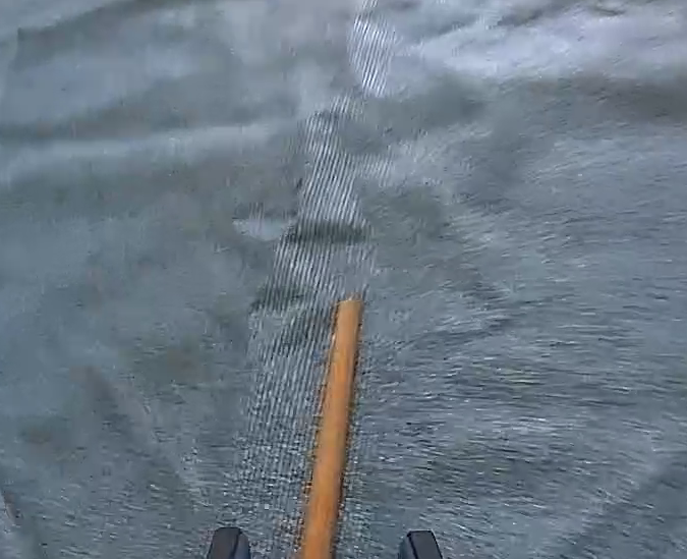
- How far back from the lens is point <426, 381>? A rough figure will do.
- 14 centimetres
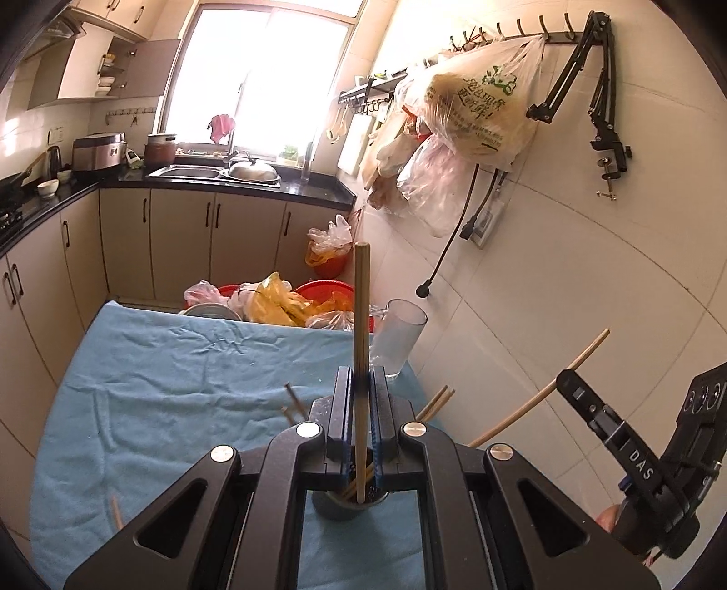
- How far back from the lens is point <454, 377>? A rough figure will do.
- 63 centimetres
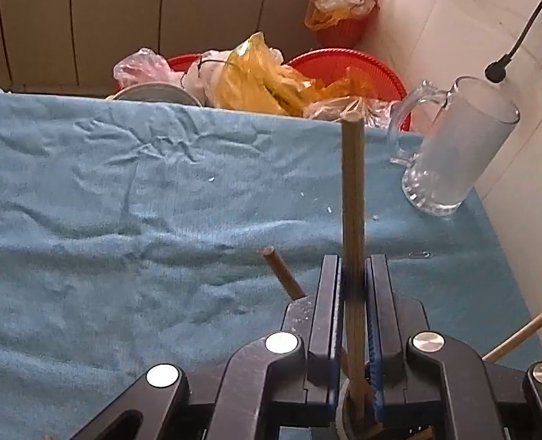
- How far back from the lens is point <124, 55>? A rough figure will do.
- 133 centimetres
